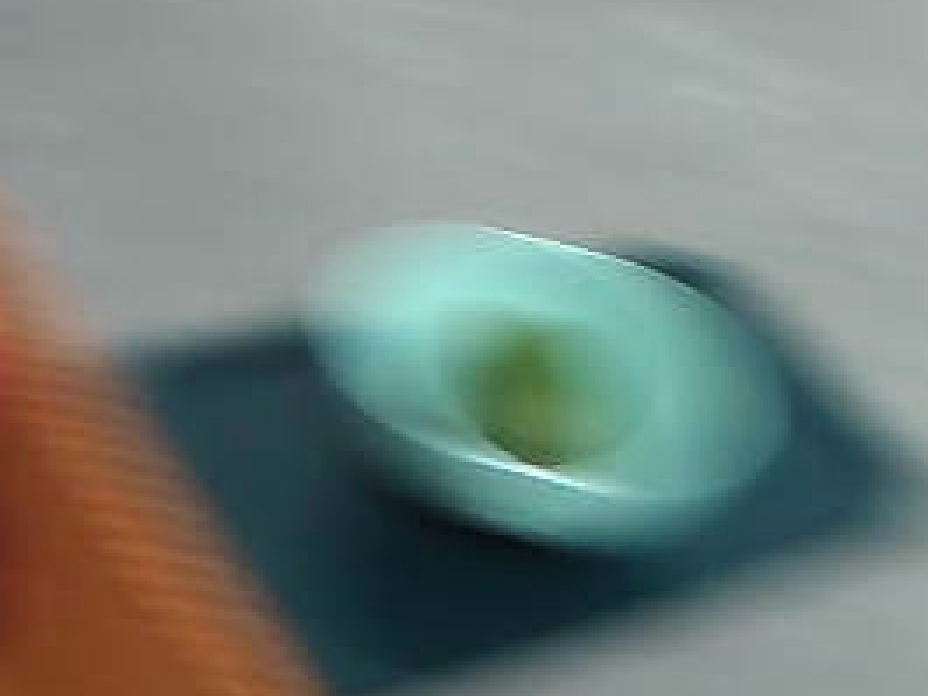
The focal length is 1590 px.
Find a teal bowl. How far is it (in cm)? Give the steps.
Position in the image: (660, 379)
Opposite edges: (308, 326), (771, 452)
Apparent size = √((771 − 308)² + (452 − 326)²) = 480 px
Physical size ≈ 17.8 cm
Distance from the camera = focal length × physical size / apparent size = 1590 × 17.8 / 480 = 59.0 cm
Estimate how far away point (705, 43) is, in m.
0.806
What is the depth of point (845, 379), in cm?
63.0
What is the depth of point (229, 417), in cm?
54.9
